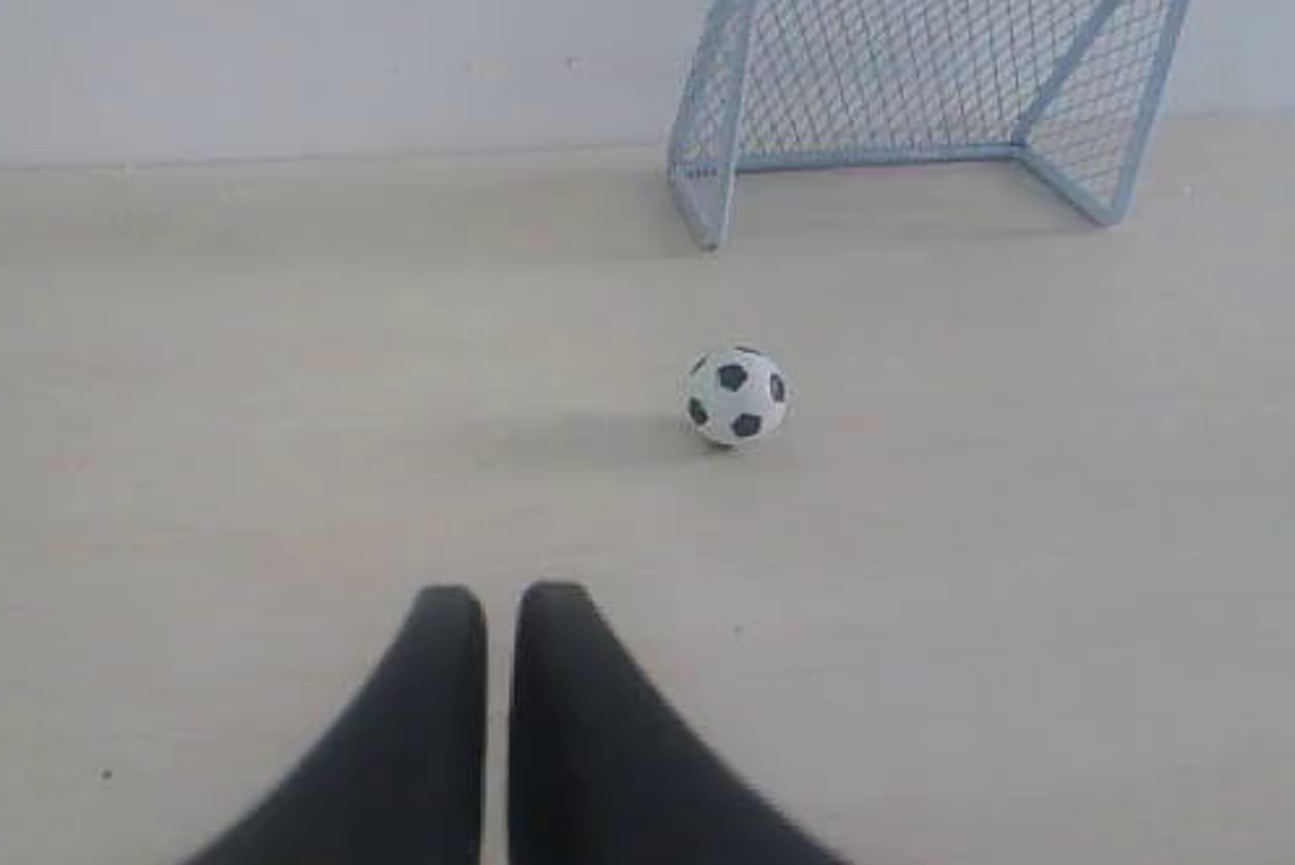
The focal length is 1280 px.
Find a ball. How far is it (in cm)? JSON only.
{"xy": [737, 393], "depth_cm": 44.0}
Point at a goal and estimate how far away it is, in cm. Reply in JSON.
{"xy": [941, 77], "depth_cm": 67.8}
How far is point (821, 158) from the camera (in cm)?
68.7
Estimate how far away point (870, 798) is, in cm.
33.4
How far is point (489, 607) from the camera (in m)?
0.108
